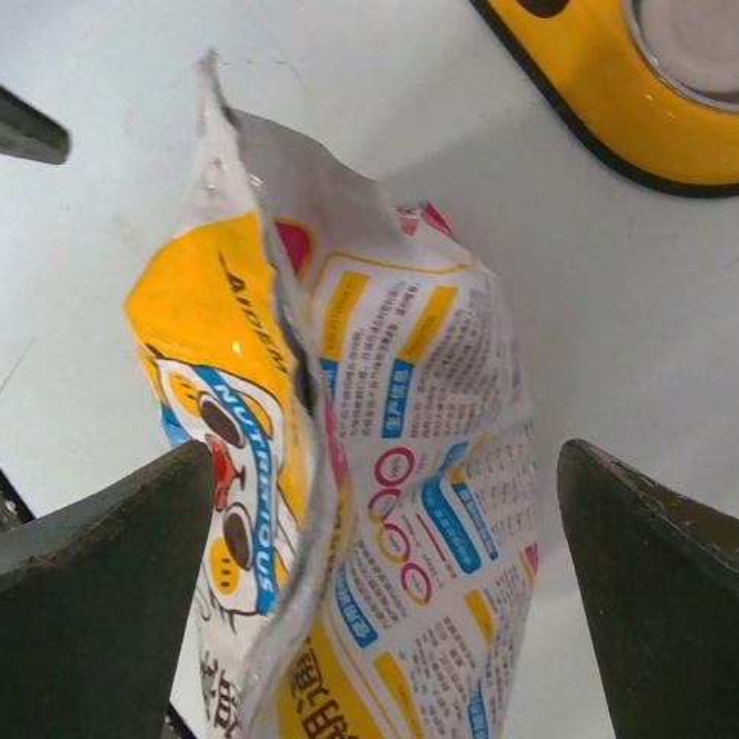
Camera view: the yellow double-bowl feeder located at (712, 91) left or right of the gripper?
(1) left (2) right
(2)
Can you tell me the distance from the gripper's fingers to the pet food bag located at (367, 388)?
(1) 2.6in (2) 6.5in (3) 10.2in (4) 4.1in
(4)
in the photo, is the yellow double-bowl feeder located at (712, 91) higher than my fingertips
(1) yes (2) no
(1)
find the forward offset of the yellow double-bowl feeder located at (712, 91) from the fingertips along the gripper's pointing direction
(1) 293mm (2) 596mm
(1)
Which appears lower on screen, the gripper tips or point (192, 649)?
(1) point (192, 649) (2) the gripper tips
(1)
